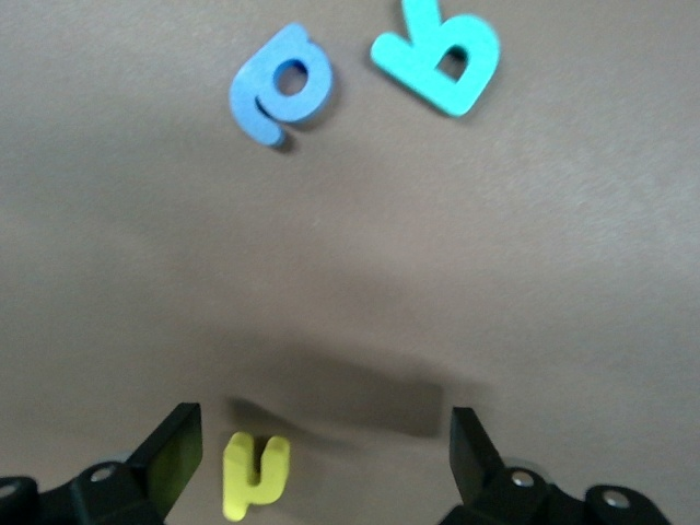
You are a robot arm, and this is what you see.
Measured sideways from the fingers, the position of the small yellow hooked lowercase letter at 246,486 is 3.0 cm left.
From the lens, the small yellow hooked lowercase letter at 246,486 is about 15.9 cm away.
Relative to where the gripper currently aims, the teal uppercase letter at 411,60 lies 2.7 cm right and 12.6 cm up.
From the lens, the teal uppercase letter at 411,60 is about 12.3 cm away.
